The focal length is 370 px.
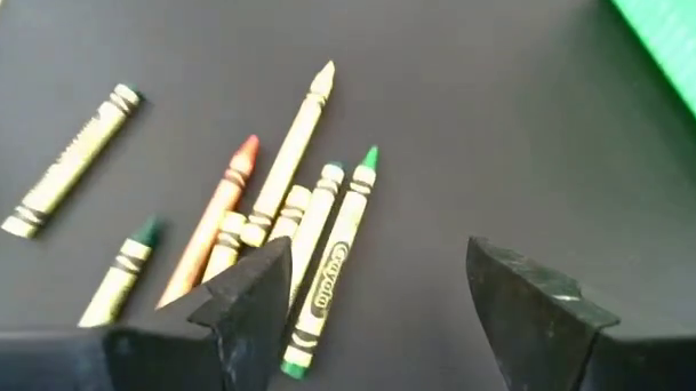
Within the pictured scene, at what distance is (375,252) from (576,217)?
81 mm

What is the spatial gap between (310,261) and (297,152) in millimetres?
46

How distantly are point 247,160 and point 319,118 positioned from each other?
38 mm

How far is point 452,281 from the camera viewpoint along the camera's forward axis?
0.458 ft

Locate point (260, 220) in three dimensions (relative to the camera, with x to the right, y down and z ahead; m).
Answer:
(-0.034, 0.009, 0.145)

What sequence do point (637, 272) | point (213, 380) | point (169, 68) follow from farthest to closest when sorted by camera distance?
point (169, 68) → point (637, 272) → point (213, 380)

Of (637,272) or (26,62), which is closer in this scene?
(637,272)

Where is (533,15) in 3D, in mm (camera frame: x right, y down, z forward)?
(93, -91, 186)

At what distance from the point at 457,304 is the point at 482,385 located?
27mm

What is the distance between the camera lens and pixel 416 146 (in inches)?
6.36

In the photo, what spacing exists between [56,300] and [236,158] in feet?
0.29

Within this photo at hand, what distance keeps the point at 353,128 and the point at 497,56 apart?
0.260 feet

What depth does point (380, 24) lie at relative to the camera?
189mm

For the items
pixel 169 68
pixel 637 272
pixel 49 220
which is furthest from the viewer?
pixel 169 68

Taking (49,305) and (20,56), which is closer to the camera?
(49,305)

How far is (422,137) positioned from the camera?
16.3cm

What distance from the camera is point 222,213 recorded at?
146mm

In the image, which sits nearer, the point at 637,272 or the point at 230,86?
the point at 637,272

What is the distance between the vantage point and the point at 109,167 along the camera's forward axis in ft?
0.55

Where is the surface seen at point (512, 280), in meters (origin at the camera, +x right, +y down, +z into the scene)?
(0.037, 0.019, 0.083)

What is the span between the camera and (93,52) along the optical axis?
0.633 ft

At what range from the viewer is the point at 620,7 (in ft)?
0.59

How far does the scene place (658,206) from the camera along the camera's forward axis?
0.15 metres
